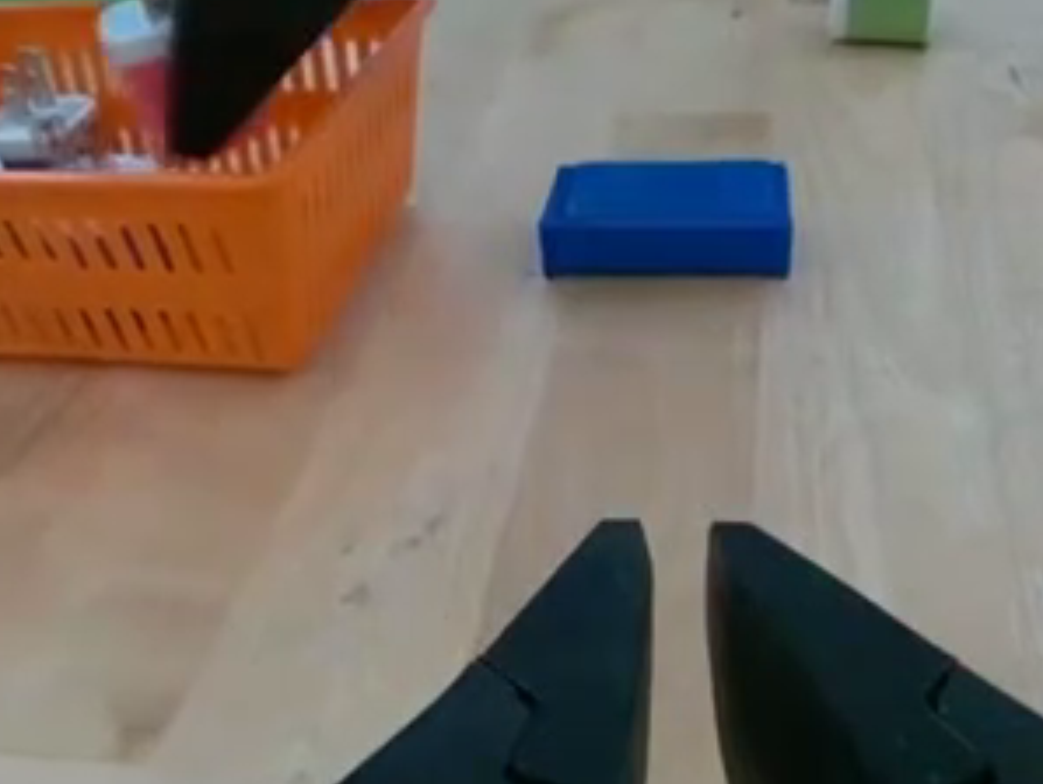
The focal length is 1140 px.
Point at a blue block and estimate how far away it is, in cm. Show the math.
Position in the image: (666, 218)
Opposite edges: (540, 220), (792, 220)
Size in pixels = 792 - 540 = 252 px
Real size: about 6.1 cm
Distance from the camera = focal length * real size / size in pixels = 1140 * 6.1 / 252 = 27.6 cm
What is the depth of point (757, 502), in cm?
21.6
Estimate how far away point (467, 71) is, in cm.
40.9
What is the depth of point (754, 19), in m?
0.427
